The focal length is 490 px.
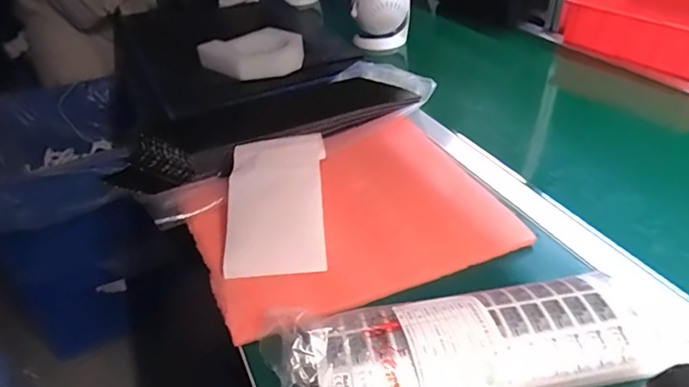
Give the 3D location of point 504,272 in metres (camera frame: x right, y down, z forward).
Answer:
(0.163, 0.080, 0.498)

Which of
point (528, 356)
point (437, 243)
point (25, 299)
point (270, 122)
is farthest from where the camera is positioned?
point (25, 299)

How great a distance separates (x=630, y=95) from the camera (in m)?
0.96

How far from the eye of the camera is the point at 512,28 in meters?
1.28

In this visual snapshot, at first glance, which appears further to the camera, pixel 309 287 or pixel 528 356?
pixel 309 287

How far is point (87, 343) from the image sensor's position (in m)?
1.33

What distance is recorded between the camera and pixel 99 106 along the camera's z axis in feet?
4.52

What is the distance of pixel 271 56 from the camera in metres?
0.86

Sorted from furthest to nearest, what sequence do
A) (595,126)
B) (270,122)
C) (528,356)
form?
(595,126), (270,122), (528,356)

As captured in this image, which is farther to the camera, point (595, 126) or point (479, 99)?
point (479, 99)

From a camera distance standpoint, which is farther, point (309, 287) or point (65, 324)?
point (65, 324)

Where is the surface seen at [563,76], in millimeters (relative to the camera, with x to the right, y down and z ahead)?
(483, -258, 1078)

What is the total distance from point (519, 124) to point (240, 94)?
31.67 inches

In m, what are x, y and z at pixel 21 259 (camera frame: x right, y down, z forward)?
(-0.714, 0.146, 1.080)

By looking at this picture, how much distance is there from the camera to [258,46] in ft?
2.75

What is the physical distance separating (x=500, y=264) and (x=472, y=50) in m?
0.94

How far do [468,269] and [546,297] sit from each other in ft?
0.29

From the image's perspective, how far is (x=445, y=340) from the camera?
39.5 cm

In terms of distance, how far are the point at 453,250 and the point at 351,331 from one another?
0.537 ft

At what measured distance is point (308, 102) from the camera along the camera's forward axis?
86.5 cm

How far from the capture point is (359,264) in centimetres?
49.6

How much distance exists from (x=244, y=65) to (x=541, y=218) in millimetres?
525

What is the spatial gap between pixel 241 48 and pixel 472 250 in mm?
525
